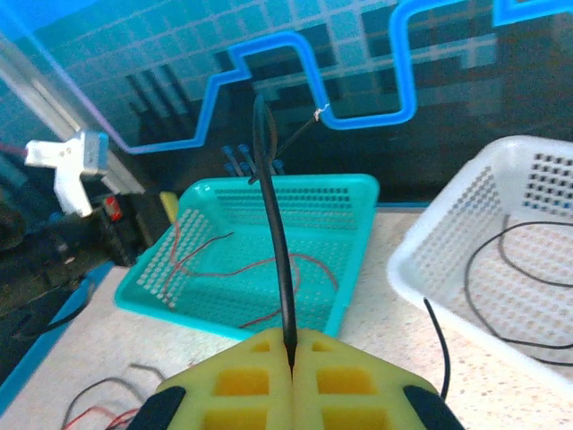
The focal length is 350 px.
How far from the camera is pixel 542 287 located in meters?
0.398

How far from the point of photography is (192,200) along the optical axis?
625mm

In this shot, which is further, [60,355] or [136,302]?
[60,355]

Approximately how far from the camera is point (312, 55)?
1.469 feet

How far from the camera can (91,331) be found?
63.5cm

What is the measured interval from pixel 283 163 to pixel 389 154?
7.27 inches

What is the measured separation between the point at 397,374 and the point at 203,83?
0.554 metres

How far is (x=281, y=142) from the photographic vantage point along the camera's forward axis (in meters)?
0.582

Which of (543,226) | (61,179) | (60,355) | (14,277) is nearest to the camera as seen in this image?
(14,277)

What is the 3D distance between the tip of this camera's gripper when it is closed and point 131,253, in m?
0.273

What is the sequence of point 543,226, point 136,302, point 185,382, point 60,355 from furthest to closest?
point 60,355 → point 136,302 → point 543,226 → point 185,382

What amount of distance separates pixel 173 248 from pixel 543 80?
1.823ft

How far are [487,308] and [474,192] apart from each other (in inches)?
5.49

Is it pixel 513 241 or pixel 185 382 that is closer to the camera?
pixel 185 382

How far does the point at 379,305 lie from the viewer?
0.464 metres

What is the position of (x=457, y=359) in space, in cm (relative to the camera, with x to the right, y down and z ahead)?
(18.8, 15.7, 38.6)

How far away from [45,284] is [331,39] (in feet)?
1.299

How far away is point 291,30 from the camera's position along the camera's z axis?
0.433 metres

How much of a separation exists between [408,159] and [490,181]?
11.7 cm

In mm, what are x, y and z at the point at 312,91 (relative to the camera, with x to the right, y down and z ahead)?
(34, -177, 488)

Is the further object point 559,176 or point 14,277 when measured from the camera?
point 559,176

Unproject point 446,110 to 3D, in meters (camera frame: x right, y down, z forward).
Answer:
(0.201, -0.137, 0.441)

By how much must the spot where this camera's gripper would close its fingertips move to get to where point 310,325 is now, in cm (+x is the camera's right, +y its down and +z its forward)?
(2.9, 11.1, 38.4)

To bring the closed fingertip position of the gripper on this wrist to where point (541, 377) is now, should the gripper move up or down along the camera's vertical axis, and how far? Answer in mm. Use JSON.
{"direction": "down", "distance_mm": 86}

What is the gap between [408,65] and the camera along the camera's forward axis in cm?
41.5

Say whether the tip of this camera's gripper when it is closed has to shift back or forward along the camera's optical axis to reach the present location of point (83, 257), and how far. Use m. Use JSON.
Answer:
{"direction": "forward", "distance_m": 0.214}

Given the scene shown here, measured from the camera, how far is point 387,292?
0.473 metres
